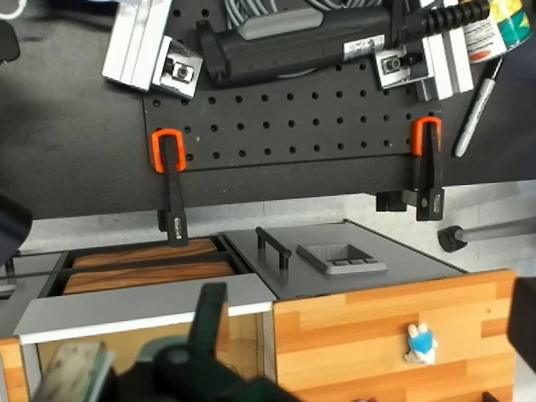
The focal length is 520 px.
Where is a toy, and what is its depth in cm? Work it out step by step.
Pixel: (424, 345)
Edge pixels: (419, 362), (424, 323)
Span in the image = √((424 - 419)² + (362 - 323)²) = 39 px
Physical span ≈ 6.2 cm
Depth = focal length · physical span / span in the image = 520 · 6.2 / 39 = 82.7 cm
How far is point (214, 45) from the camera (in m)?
0.45
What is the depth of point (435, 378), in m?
0.83
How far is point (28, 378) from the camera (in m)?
0.69
